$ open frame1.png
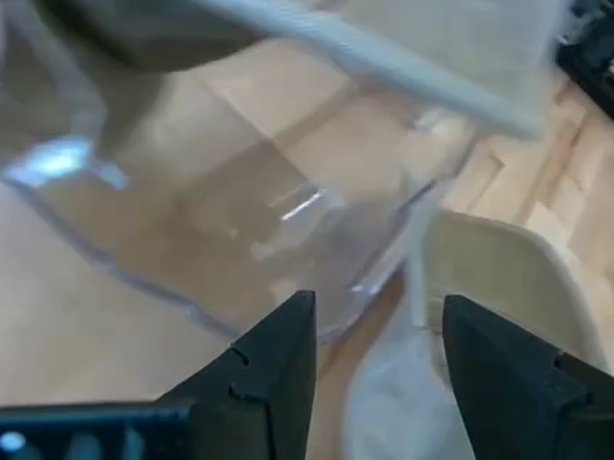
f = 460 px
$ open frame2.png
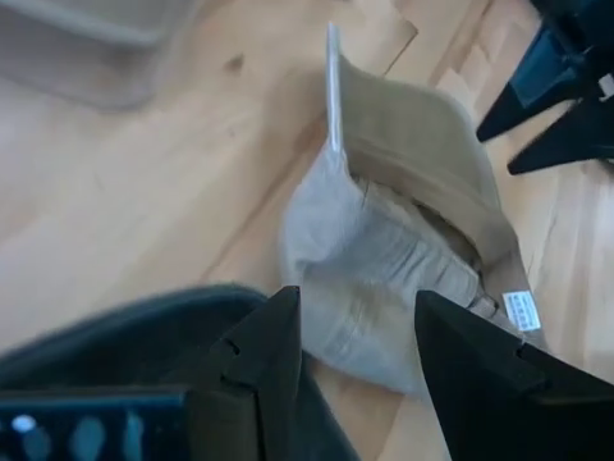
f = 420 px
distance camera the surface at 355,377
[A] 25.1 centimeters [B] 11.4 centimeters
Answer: [A] 25.1 centimeters
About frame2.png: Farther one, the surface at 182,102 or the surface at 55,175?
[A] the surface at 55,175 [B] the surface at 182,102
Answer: [B] the surface at 182,102
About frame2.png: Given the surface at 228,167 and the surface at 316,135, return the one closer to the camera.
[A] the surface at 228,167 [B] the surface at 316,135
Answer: [A] the surface at 228,167
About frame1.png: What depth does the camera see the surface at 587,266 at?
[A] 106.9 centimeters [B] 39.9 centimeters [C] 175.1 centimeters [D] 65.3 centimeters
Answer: [B] 39.9 centimeters
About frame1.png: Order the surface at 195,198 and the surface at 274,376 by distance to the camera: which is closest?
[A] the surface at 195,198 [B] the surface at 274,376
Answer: [B] the surface at 274,376
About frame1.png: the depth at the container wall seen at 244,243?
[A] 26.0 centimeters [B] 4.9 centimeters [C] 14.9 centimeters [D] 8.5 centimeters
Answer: [A] 26.0 centimeters
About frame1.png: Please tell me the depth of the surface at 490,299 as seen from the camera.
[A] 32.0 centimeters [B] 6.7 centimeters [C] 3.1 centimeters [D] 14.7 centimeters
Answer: [A] 32.0 centimeters
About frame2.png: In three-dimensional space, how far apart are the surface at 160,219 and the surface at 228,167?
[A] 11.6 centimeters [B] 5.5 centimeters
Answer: [B] 5.5 centimeters
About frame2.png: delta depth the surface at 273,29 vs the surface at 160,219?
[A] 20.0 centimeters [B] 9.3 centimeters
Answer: [B] 9.3 centimeters
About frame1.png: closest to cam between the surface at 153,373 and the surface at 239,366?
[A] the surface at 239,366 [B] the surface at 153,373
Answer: [A] the surface at 239,366
